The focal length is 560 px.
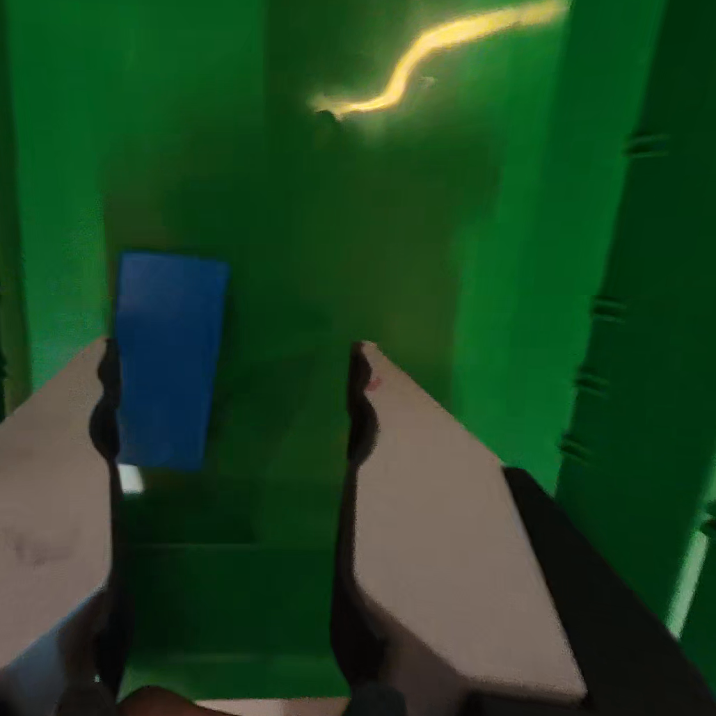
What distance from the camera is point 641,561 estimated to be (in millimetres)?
182

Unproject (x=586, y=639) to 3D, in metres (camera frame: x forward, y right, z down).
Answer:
(0.072, 0.025, 0.034)

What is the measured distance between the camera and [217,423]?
0.17 metres

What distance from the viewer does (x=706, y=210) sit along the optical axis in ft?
0.56

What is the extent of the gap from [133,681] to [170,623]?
1.8 cm

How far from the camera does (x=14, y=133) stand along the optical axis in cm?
14.0

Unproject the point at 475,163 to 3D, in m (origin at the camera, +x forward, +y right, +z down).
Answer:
(0.180, 0.031, -0.056)

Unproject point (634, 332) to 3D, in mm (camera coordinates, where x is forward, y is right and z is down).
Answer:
(189, 77, -6)

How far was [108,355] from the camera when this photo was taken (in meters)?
0.11

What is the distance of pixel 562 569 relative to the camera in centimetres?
8.1

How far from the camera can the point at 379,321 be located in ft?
0.60

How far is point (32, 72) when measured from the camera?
0.454 feet

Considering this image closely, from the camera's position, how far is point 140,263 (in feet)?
0.46
